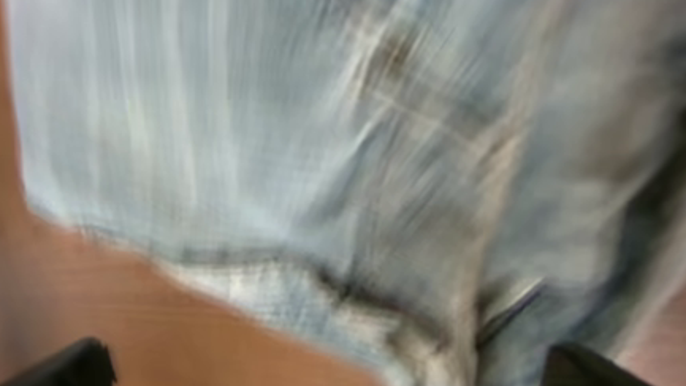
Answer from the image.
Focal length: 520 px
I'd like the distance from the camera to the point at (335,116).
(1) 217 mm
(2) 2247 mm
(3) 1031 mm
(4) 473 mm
(1) 217 mm
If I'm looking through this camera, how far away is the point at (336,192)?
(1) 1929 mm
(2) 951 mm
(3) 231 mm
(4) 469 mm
(3) 231 mm
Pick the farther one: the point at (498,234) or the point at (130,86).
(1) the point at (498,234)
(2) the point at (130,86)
(2) the point at (130,86)
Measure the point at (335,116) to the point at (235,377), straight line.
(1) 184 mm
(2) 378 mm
(1) 184 mm
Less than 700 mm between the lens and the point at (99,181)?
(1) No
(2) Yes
(2) Yes
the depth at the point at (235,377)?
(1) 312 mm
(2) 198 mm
(1) 312 mm
